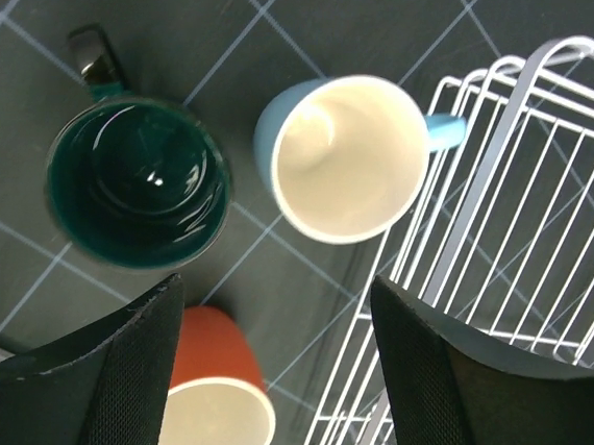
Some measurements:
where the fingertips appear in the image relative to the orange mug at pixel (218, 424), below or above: above
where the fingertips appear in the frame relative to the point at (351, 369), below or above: above
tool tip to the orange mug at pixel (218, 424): 177 mm
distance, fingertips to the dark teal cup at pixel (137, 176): 166 mm
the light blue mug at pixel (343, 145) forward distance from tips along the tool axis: 147 mm
